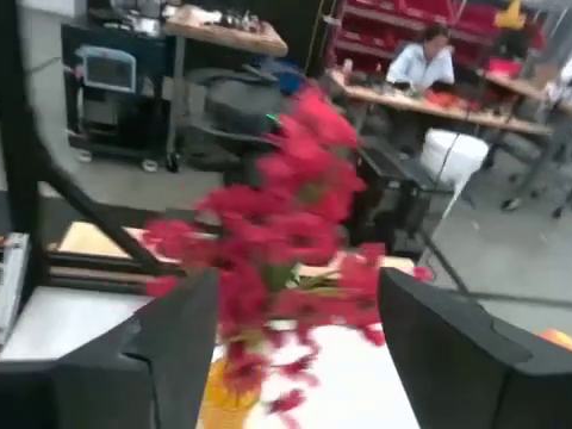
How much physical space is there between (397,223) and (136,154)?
1823mm

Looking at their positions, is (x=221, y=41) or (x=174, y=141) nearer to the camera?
(x=221, y=41)

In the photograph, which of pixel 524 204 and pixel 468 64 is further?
pixel 468 64

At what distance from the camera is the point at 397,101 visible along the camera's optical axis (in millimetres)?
2933

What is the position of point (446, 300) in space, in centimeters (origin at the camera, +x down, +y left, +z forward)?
(1.9, -3.5, 8.5)

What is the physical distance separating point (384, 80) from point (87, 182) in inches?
96.84

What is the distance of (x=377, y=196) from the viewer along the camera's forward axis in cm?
229.9

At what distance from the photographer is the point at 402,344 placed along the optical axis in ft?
0.299

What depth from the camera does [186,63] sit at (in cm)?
244.4

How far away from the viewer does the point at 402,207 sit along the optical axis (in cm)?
236.3

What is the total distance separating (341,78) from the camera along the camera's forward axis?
3.084 m

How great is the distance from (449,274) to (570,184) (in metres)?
2.065

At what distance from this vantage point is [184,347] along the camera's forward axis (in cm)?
7.3

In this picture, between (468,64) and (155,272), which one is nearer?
(155,272)

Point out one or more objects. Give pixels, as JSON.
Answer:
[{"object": "sprays", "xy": [285, 227]}]

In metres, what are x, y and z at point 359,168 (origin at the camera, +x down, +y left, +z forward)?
(-0.288, -0.456, 2.445)

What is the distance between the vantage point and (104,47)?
7.069 ft

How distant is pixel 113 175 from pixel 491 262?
2.652m
